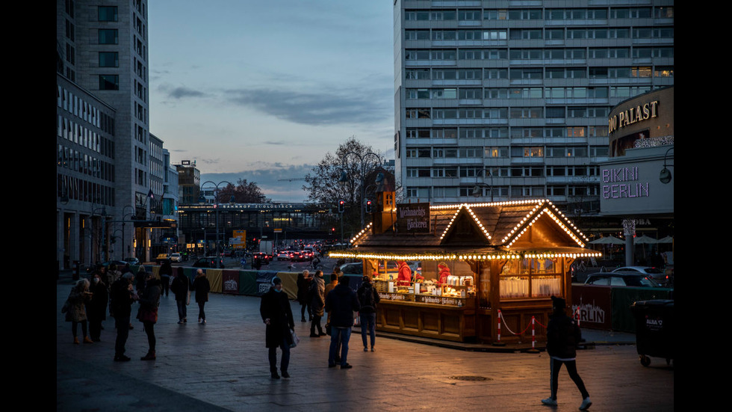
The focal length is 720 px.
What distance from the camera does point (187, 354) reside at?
16859mm

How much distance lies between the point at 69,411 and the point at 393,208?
14.5 m

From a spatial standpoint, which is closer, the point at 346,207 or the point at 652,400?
the point at 652,400

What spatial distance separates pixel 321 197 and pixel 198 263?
1267 cm

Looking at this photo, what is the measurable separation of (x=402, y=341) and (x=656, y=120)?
1393 inches

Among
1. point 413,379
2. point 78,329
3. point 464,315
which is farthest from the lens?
point 78,329

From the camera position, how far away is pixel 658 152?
136ft

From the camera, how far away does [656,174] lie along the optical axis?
4131cm

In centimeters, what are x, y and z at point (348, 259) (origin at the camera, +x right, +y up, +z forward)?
(-150, -452, 6134)

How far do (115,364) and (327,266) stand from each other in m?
59.9

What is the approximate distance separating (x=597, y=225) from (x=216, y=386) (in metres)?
72.3

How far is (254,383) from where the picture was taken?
43.2 ft

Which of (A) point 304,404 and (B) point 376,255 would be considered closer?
(A) point 304,404

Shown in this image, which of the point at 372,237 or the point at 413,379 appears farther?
the point at 372,237

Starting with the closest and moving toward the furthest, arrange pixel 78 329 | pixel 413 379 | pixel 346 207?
pixel 413 379 → pixel 78 329 → pixel 346 207

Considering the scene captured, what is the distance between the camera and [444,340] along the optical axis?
19.6 metres

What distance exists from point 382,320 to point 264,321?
9030mm

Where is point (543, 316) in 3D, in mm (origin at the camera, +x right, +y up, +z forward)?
(4808, -2996, 19500)

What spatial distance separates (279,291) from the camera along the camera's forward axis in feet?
46.0

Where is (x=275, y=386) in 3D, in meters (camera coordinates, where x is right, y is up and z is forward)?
(-1.61, -3.20, 12.76)

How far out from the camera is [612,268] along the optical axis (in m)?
60.8

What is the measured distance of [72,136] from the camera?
7412 cm

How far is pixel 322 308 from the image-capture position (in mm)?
20406
